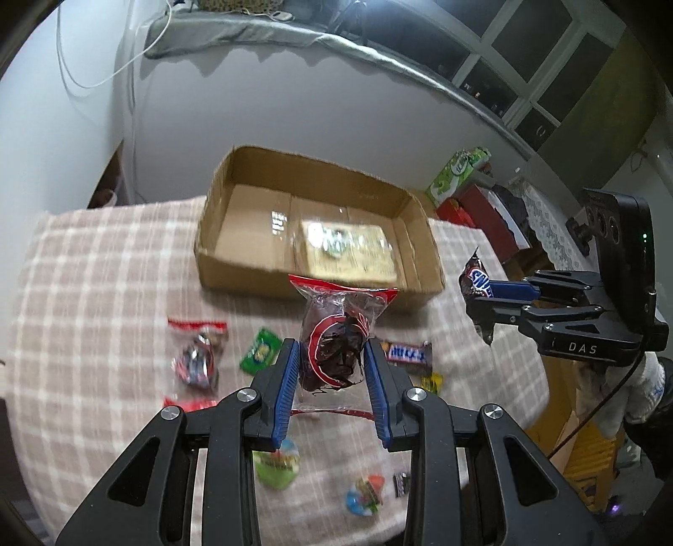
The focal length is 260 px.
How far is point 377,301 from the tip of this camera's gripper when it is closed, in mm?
34

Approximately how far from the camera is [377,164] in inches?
32.11

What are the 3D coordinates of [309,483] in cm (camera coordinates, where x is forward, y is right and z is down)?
(17.2, -1.9, 17.6)

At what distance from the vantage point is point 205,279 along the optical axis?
214 mm

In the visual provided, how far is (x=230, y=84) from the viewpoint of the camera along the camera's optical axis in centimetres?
45.2

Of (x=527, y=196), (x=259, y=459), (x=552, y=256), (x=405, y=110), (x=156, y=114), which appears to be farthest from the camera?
(x=527, y=196)

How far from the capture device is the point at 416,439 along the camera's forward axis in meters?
0.064

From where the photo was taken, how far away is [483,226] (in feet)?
2.682

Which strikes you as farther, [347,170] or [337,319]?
[347,170]

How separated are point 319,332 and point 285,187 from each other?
0.261 m

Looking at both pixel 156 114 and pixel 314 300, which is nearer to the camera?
pixel 314 300

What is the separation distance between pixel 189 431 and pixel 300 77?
689 millimetres

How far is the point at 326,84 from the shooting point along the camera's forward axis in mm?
520

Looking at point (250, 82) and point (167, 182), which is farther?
point (167, 182)

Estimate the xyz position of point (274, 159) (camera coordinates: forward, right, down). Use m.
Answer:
(0.288, -0.070, -0.147)

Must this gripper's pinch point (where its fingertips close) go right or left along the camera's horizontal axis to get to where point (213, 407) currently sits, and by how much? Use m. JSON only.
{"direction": "left", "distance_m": 0.039}

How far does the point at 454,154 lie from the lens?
82.6cm

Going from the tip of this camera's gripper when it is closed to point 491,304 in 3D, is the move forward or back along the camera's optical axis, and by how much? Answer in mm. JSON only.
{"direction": "forward", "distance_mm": 30}

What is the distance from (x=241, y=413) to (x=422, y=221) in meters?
0.319

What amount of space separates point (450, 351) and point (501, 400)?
12.6cm

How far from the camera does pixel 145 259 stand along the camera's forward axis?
219mm

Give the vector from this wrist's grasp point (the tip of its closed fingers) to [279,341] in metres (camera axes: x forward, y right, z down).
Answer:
(0.103, -0.049, 0.023)

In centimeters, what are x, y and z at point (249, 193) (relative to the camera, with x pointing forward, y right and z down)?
(30.5, -10.4, -10.9)

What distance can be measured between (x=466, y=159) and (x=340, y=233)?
80.1 centimetres

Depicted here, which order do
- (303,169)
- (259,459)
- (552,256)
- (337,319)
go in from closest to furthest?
(337,319)
(259,459)
(303,169)
(552,256)

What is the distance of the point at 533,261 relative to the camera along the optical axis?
47.10 inches

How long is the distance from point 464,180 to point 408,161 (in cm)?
22.4
